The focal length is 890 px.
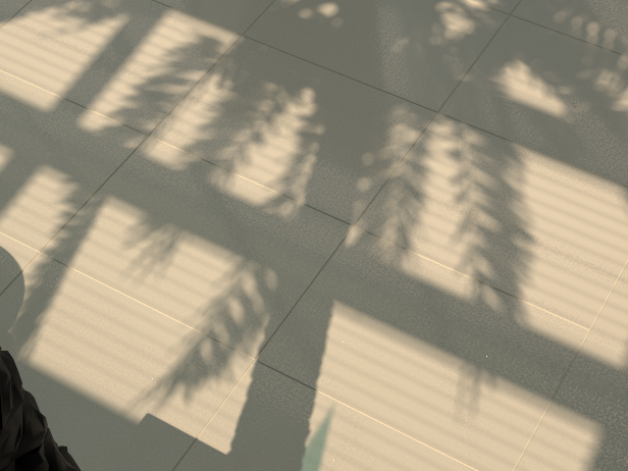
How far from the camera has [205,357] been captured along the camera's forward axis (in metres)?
3.66

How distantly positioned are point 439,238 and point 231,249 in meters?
0.92

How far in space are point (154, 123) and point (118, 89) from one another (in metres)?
0.32

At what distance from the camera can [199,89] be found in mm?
4699

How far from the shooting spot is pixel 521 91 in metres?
4.62

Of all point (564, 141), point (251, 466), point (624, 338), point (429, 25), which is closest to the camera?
point (251, 466)

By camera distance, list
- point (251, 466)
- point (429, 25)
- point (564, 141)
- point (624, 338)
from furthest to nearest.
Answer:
point (429, 25) → point (564, 141) → point (624, 338) → point (251, 466)

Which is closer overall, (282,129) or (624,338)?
(624,338)

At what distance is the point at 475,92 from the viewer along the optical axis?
4628mm

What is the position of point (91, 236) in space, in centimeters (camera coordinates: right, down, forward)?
(-100, 1, 410)

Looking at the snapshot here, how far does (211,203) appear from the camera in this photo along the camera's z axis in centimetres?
421

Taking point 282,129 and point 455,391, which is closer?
point 455,391

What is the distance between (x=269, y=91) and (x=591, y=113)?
1.57 m

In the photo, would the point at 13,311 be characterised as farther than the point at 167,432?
Yes

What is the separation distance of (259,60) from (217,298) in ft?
4.88

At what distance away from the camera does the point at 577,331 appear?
3.69 meters

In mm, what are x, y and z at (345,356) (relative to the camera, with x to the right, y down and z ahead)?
(127, 489, 3645)

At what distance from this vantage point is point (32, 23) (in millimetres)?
5057

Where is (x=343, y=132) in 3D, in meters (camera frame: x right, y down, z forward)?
(0.14, -0.48, 4.48)

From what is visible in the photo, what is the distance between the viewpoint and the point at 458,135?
175 inches

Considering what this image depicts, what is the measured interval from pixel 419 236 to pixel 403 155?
1.61 feet

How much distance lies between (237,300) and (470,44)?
1947 mm

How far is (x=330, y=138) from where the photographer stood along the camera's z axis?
4454 mm
